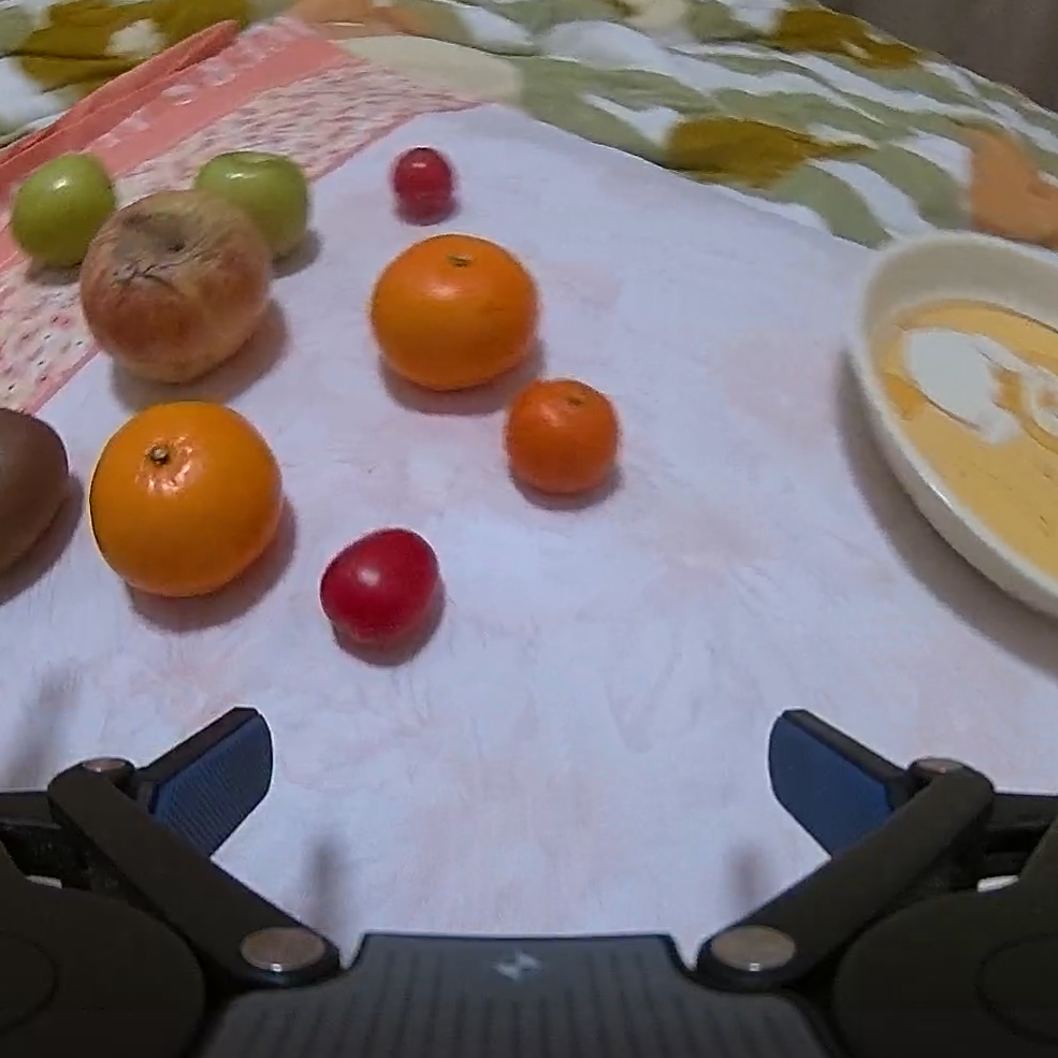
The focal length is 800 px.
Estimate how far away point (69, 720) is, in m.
0.206
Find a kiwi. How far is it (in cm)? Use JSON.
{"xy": [1, 460], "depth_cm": 21.4}
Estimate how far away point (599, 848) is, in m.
0.193
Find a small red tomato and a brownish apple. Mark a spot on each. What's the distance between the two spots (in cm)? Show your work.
Small red tomato: at (377, 587), depth ≈ 21.2 cm
Brownish apple: at (174, 271), depth ≈ 24.1 cm
Offset in the image plane ≈ 12.7 cm
Depth offset = 24.1 − 21.2 = 2.9 cm
Straight-line distance = √(offset in the image plane² + depth offset²) = √(12.7² + 2.9²) = 13.0 cm
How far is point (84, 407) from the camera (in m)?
0.277
